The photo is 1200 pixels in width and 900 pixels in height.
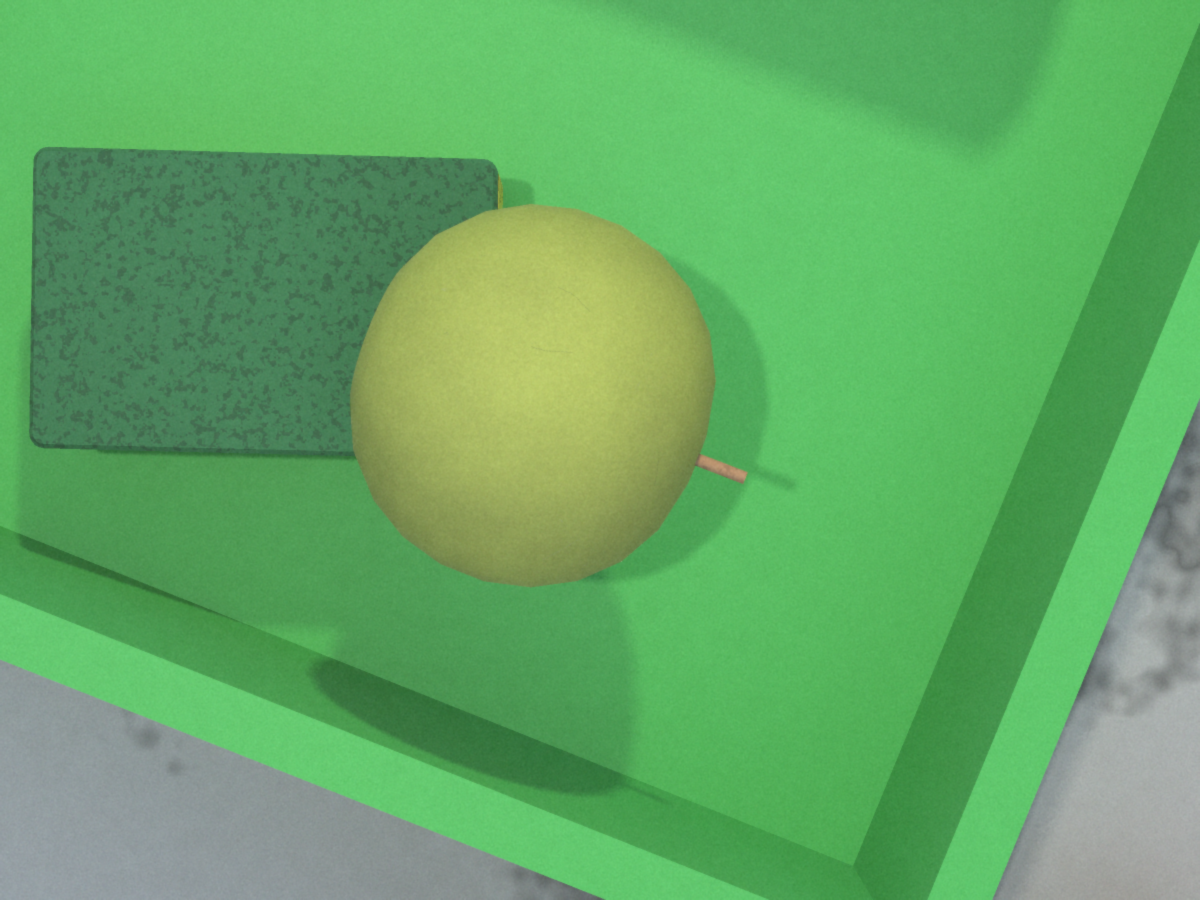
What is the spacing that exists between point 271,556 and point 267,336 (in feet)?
0.212

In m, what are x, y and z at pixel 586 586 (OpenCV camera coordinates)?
(-0.003, 0.032, 0.468)

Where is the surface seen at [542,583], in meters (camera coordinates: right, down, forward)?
(-0.011, 0.026, 0.384)

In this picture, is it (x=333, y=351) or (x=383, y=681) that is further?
(x=383, y=681)

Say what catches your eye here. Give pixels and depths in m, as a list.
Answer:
- sponge (220, 290): 0.425 m

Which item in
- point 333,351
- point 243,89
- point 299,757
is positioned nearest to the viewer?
point 299,757

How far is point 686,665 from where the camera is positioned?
469mm

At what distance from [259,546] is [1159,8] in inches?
9.74

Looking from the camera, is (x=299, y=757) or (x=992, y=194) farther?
(x=992, y=194)

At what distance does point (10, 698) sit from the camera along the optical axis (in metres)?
0.470

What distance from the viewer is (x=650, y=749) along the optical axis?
1.542 ft

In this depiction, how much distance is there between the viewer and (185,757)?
0.471 metres

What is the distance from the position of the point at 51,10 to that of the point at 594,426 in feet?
0.629

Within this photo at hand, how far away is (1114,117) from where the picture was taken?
46.7 centimetres

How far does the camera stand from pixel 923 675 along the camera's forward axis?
1.544 ft

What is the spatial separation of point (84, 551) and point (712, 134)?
178mm

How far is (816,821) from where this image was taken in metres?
0.471

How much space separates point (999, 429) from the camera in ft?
1.538
